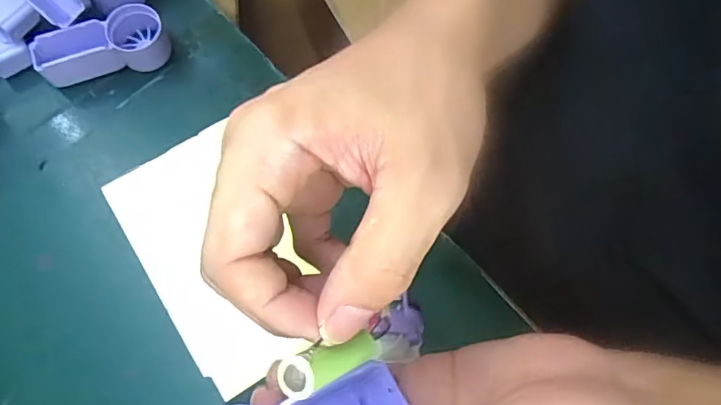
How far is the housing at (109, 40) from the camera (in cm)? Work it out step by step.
Edge pixels: (31, 58), (168, 34)
Physical size ≈ 10.3 cm
Size in pixels = √((168 - 31)² + (58 - 34)²) = 139 px
Focal length ≈ 520 px
Distance = focal length × physical size / size in pixels = 520 × 10.3 / 139 = 38.5 cm
